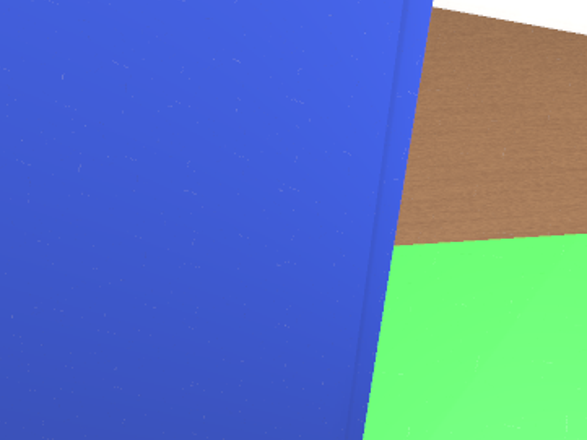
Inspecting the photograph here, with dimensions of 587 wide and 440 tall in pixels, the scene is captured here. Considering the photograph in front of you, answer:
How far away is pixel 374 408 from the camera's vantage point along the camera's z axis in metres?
0.807

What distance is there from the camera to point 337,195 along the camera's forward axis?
415 mm

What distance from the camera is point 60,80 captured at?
35.4cm

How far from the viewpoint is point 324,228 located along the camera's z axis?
16.93 inches
